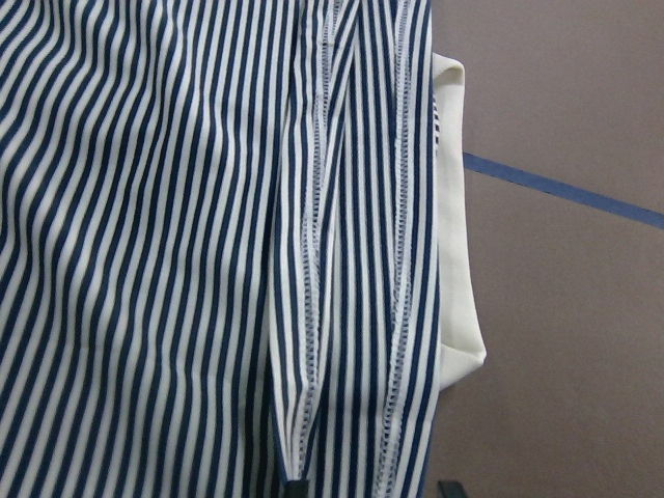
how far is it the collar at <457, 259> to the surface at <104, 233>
Approximately 15.5 cm.
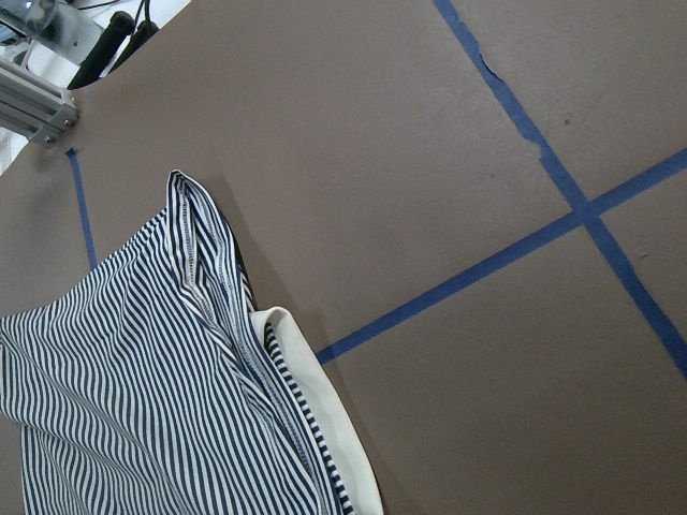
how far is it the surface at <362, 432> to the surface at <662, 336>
Approximately 18.5 cm.
